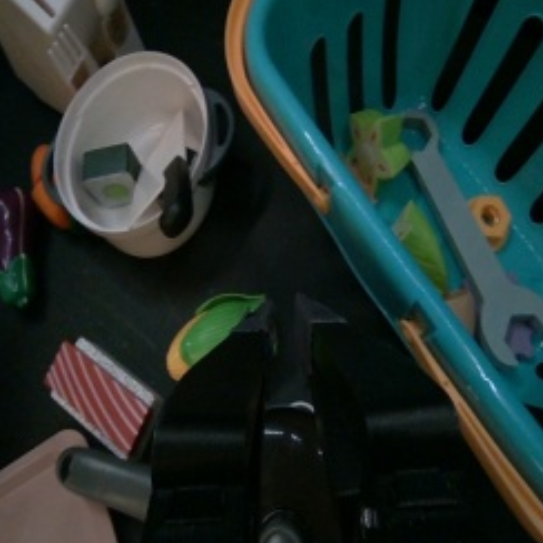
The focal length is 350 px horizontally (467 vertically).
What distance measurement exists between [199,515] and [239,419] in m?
0.01

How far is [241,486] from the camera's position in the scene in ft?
0.23

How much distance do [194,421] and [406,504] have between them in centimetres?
4.3

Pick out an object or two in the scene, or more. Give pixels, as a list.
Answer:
- white cup (121, 147)
- teal basket (426, 147)

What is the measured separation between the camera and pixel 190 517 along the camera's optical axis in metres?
0.07

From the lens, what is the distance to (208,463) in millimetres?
70

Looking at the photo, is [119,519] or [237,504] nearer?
[237,504]

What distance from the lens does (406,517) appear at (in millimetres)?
65

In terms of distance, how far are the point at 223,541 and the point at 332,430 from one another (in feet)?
0.18

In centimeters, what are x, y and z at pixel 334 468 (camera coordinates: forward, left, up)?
(10.4, -1.9, -4.4)

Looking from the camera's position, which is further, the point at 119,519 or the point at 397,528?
the point at 119,519

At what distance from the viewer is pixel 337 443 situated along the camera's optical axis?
10.8 cm

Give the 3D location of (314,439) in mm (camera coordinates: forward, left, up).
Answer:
(242, -30, -88)

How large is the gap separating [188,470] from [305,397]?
0.638ft

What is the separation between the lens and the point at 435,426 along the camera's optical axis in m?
0.07

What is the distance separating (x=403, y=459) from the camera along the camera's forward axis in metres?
0.07

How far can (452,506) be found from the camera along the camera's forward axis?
0.07 meters
